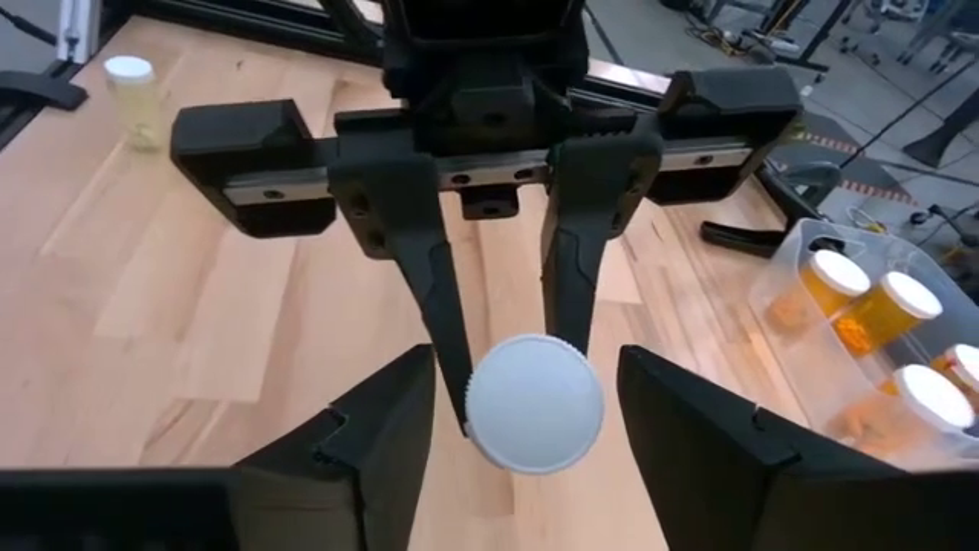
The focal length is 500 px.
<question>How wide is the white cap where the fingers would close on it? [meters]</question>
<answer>0.027m</answer>
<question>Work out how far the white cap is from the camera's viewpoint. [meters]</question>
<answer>0.096m</answer>
